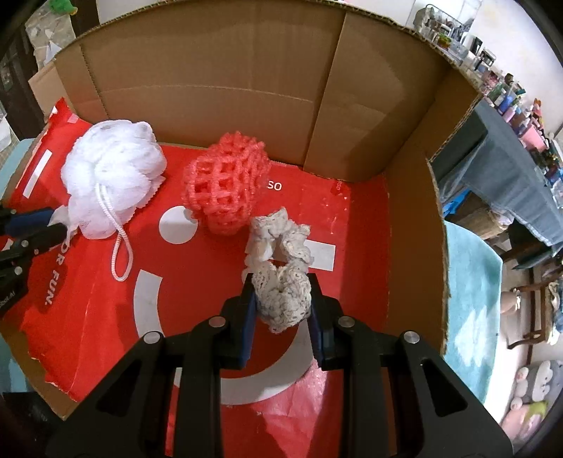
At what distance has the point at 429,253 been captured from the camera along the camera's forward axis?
0.298 feet

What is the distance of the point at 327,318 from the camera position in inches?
3.13

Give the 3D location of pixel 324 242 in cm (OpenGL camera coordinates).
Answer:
(3.4, -1.3, -16.1)

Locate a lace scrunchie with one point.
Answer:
(282, 278)

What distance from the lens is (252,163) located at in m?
0.122

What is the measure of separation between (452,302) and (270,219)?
194 millimetres

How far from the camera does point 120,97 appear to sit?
13.2 cm

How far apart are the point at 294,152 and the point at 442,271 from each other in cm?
13.7

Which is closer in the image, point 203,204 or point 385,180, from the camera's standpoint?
point 203,204

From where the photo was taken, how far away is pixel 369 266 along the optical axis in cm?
14.2

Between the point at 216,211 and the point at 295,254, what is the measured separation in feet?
0.158

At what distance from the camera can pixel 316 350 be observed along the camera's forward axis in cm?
7.2

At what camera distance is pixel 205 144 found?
180mm

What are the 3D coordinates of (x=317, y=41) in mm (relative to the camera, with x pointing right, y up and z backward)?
(21, 101, -86)

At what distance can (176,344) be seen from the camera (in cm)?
6.6

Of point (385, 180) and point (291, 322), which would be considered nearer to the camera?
point (291, 322)

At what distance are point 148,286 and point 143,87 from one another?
6.19 inches
